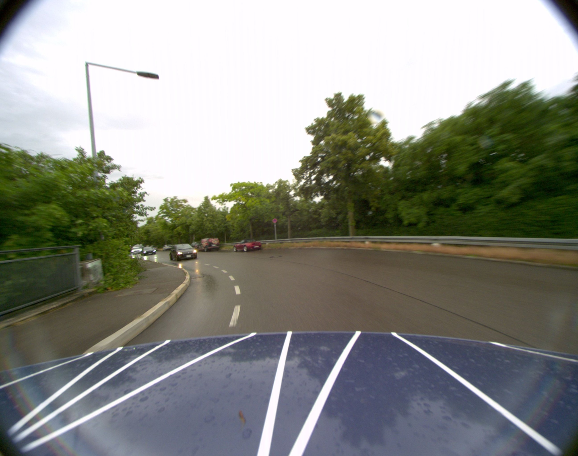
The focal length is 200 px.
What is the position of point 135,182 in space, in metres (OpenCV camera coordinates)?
(-6.90, -2.11, 9.05)

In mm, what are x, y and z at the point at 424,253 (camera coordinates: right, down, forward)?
(6113, 1081, 9261)

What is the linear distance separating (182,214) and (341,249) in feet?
124

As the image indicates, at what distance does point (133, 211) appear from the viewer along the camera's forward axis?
8.48 m

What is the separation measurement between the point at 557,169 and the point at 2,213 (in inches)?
669

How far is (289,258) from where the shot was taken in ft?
41.3

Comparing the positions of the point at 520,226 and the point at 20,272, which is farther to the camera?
the point at 520,226

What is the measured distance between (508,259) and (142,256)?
16.3 meters

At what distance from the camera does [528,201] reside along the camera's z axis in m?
8.57

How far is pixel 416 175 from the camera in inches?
469

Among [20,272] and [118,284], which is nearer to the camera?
[20,272]

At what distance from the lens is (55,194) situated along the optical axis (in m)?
4.77

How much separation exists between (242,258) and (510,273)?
14.0m

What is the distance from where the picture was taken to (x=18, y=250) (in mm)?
4345

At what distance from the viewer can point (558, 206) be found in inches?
294

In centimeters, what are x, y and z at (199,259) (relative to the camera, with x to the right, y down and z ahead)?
(-814, 259, 1812)

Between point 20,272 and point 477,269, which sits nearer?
point 20,272

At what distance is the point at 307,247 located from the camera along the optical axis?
17074 mm

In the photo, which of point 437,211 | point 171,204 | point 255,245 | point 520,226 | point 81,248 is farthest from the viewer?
point 171,204

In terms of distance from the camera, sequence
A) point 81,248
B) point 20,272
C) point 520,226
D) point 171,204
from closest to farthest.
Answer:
point 20,272, point 81,248, point 520,226, point 171,204

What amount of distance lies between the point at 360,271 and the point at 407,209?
7.18 meters

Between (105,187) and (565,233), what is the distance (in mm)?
16506

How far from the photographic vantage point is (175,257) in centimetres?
1821
